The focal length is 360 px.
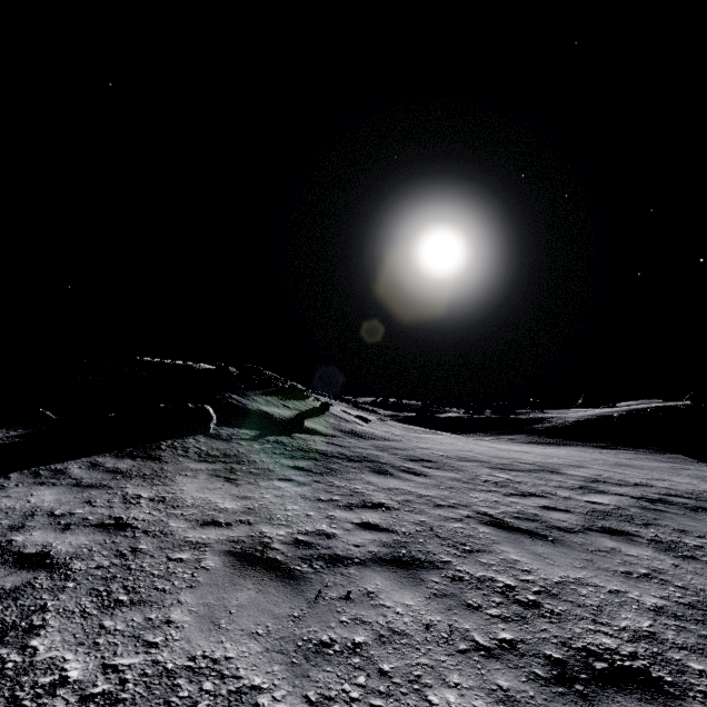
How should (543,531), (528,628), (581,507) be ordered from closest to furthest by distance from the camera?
(528,628) → (543,531) → (581,507)

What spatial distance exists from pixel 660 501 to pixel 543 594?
6585mm

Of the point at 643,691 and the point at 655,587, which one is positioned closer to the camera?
the point at 643,691

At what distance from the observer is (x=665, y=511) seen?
7416 millimetres

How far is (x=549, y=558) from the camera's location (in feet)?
15.9

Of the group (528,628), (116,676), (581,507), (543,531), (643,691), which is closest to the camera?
(116,676)

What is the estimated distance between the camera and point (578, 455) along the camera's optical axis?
15362 millimetres

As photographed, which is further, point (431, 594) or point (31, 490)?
point (31, 490)

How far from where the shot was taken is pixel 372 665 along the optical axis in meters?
2.73

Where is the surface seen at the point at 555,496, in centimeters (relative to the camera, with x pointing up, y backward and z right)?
(-335, -819, 465)

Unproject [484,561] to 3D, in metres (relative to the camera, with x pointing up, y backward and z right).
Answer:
(-2.73, -4.60, 1.69)

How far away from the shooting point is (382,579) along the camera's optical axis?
13.1 feet

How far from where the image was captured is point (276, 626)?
3093 mm

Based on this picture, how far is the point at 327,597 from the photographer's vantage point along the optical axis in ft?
11.7

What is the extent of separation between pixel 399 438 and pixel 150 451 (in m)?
11.5

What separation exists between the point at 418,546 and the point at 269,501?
2.85m

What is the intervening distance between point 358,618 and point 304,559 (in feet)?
4.01

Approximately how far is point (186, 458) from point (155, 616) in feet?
21.0

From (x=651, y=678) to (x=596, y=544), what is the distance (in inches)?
120

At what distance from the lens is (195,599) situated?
338 cm

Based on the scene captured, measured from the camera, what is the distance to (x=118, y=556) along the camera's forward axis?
4.08m

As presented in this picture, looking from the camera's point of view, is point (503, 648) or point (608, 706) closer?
point (608, 706)

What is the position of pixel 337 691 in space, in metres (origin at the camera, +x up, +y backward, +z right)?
(-2.37, -2.47, -0.11)
